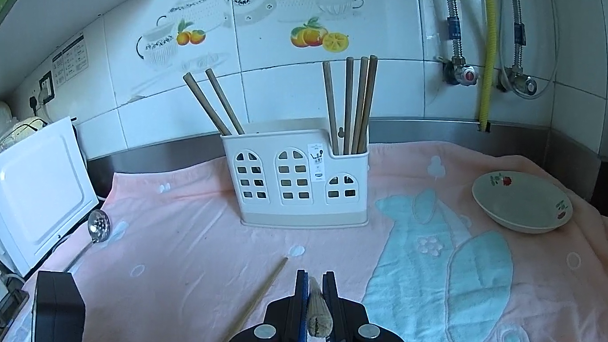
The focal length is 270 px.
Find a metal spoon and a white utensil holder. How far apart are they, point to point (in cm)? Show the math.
Metal spoon: at (99, 222), depth ≈ 40.8 cm
White utensil holder: at (286, 184), depth ≈ 36.1 cm
Offset across the image ≈ 37.8 cm
Depth offset = 40.8 − 36.1 = 4.7 cm
Total distance = √(offset across the image² + depth offset²) = √(37.8² + 4.7²) = 38.1 cm
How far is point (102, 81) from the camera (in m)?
0.45
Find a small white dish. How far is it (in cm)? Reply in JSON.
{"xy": [522, 202], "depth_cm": 35.9}
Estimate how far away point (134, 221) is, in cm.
44.5
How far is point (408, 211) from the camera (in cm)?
40.3
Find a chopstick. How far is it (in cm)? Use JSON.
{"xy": [210, 72], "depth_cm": 27.5}
